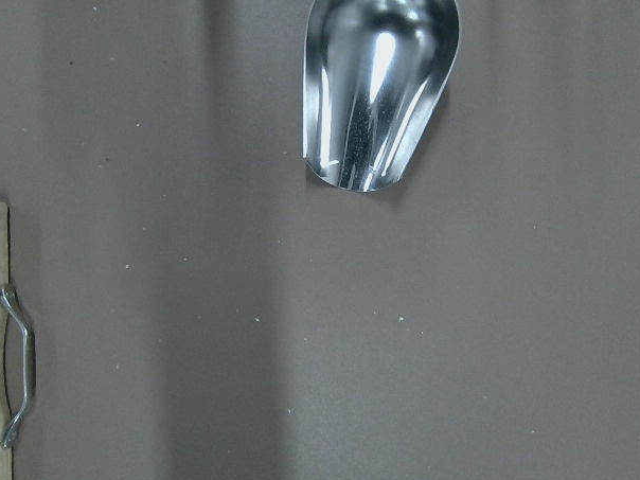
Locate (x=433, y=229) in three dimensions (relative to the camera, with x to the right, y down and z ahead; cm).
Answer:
(8.1, -0.8, 34.8)

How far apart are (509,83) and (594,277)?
148 mm

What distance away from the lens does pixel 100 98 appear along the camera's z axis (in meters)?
0.356

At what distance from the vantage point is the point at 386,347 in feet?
1.150

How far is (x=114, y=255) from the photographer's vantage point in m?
0.357

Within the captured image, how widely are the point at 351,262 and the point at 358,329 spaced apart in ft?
0.158

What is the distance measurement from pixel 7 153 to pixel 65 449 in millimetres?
224

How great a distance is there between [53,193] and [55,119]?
0.180 feet

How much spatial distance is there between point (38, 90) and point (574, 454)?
46.7 cm

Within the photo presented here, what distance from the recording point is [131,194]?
1.169 ft

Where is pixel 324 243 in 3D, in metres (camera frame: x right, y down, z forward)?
(0.003, 0.002, 0.351)

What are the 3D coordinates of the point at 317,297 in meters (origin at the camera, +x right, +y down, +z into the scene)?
(-0.002, 0.041, 0.352)

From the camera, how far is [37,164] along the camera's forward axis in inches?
14.12

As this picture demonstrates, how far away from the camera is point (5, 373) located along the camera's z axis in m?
0.359

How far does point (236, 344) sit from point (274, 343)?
0.028 m

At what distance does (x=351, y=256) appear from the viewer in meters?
0.351

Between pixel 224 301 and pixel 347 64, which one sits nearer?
pixel 347 64

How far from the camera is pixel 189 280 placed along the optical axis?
1.166 feet

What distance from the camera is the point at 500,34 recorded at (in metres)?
0.345

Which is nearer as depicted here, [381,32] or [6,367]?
[381,32]
